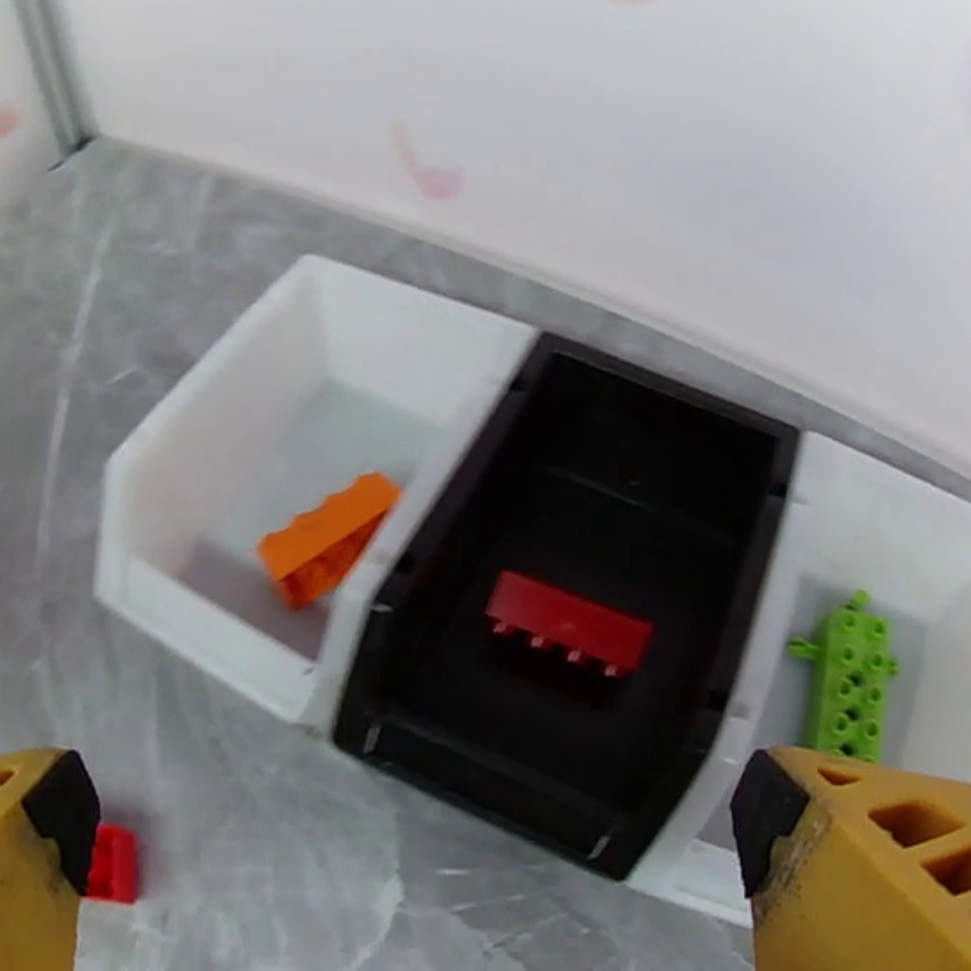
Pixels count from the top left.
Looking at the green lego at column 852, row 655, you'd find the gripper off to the left in this shot.
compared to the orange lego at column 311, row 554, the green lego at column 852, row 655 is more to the right in this shot.
